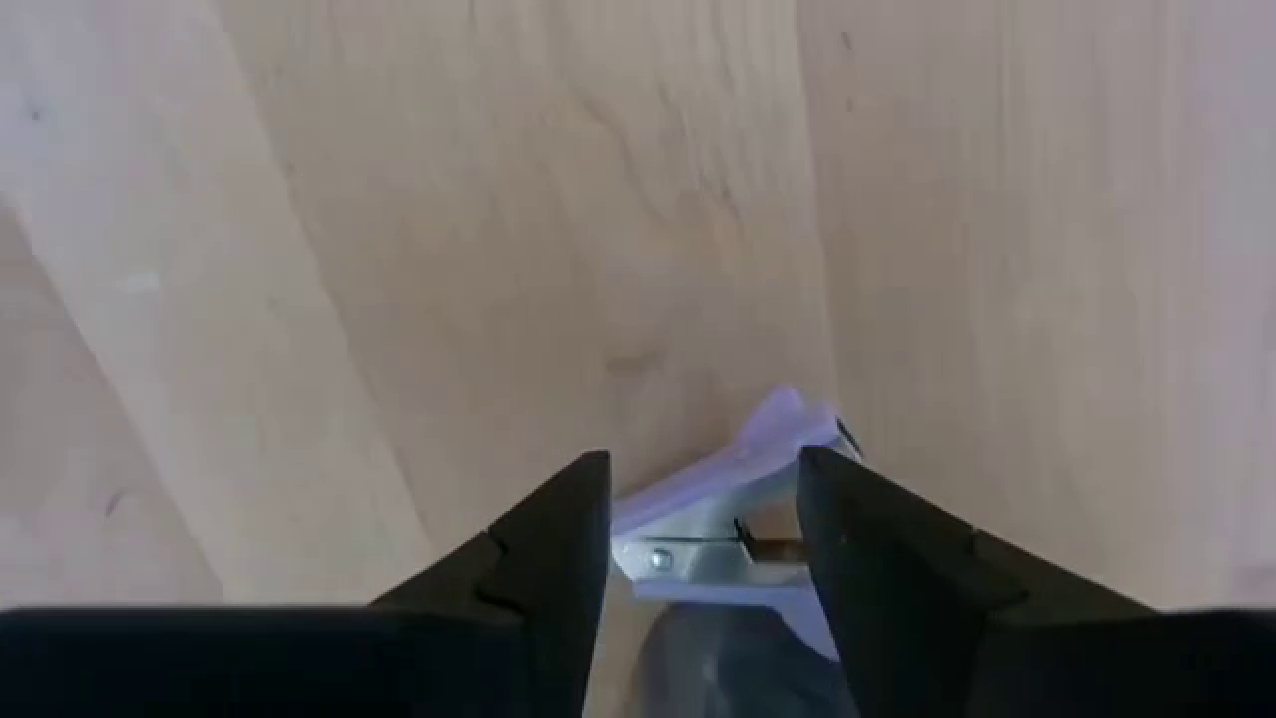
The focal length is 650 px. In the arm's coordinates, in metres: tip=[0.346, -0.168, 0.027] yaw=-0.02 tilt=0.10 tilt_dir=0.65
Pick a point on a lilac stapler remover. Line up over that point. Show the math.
Lilac stapler remover: pixel (728, 501)
Spot straight below the gripper: (680, 411)
Offset right in the picture: about 0.007 m
Offset up in the picture: about -0.010 m
Picture right, in the arm's axes = (cos(yaw), sin(yaw)) = (cos(-0.02), sin(-0.02)) = (1.000, -0.020)
Picture up, in the arm's axes = (-sin(yaw), cos(yaw)) = (0.020, 1.000)
Move = offset right * picture right + offset up * picture up = 0.007 * (1.000, -0.020) + (-0.010) * (0.020, 1.000) = (0.007, -0.010) m
Goal = tip + move = (0.346, -0.168) + (0.007, -0.010) = (0.353, -0.178) m
Length of the move = sqrt(0.007^2 + (-0.010)^2) = 0.012 m
Already lined up (within 0.02 m)? 0.012 < 0.02, so yes
